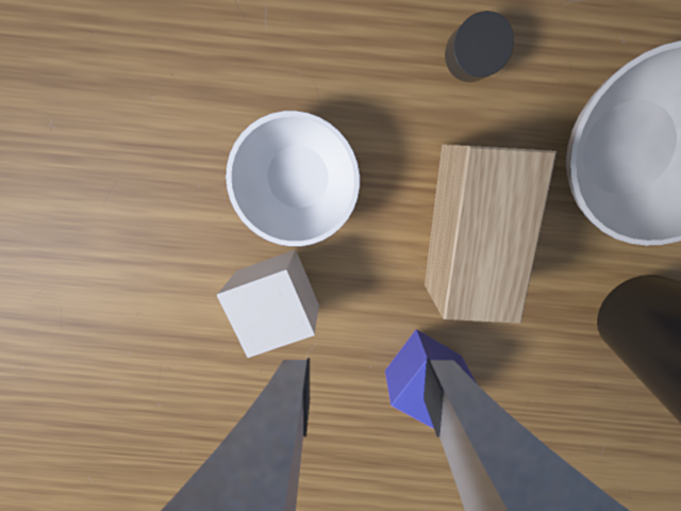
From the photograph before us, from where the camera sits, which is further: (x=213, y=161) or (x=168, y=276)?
(x=168, y=276)

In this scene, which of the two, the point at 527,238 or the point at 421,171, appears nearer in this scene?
the point at 527,238

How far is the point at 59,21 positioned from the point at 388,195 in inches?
9.19

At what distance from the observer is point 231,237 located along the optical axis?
0.916 feet

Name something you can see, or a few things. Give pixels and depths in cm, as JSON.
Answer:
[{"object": "bowl", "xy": [293, 178], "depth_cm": 26.3}, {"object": "block", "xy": [486, 230], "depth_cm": 21.6}, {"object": "cube", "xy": [270, 303], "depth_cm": 24.3}, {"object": "cylinder", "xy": [479, 47], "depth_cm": 22.4}]

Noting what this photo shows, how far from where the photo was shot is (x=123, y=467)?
13.31 inches

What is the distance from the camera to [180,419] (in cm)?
32.3

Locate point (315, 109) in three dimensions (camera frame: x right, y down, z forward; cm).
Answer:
(-1.6, -9.5, 25.4)

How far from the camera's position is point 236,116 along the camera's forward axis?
0.840 ft

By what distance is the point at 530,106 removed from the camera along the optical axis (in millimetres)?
253

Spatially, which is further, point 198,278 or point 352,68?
point 198,278

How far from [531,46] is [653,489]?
1.243ft

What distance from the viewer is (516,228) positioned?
21.5 centimetres

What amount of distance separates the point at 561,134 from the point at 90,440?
0.434 meters

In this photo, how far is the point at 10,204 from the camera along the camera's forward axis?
274mm

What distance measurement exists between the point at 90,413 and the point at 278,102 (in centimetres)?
29.2

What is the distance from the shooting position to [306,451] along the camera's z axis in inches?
13.04

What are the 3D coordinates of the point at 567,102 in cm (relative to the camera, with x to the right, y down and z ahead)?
(14.7, -9.8, 25.2)
